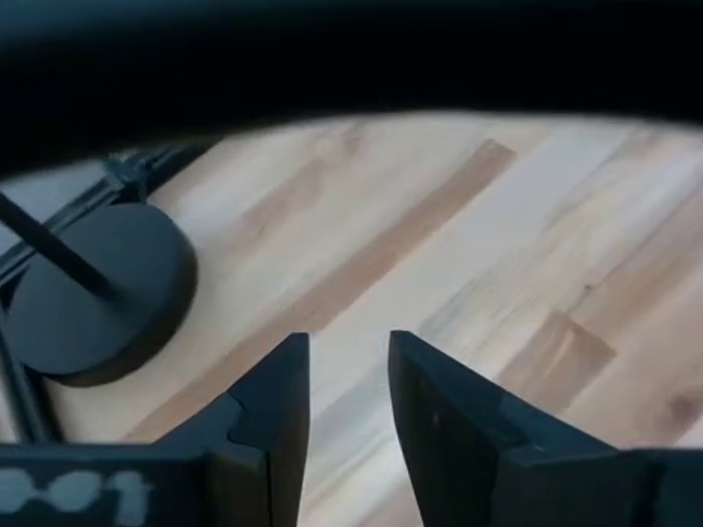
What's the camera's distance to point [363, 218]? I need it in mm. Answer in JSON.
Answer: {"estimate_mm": 366}
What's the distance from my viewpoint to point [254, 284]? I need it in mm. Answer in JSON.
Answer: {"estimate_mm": 356}
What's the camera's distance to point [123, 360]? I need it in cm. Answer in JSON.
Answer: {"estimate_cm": 32.5}
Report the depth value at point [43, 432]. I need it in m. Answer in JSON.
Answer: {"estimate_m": 0.308}
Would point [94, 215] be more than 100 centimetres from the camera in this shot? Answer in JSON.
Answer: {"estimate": false}
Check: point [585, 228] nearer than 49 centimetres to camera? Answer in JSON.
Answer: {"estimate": true}
